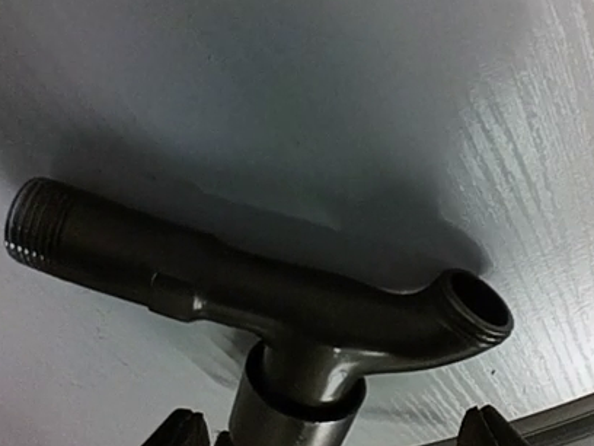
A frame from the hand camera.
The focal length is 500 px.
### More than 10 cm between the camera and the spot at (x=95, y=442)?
Yes.

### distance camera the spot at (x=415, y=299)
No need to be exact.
10 cm.

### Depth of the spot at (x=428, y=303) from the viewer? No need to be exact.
10 cm.

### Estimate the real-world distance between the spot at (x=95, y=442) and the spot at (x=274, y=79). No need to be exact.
18 cm.

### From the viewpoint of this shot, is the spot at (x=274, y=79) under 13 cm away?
Yes.

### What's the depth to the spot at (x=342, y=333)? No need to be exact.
10 cm.

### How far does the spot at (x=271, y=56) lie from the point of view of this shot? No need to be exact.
8 cm.

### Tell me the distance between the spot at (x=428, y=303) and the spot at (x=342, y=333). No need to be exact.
2 cm.

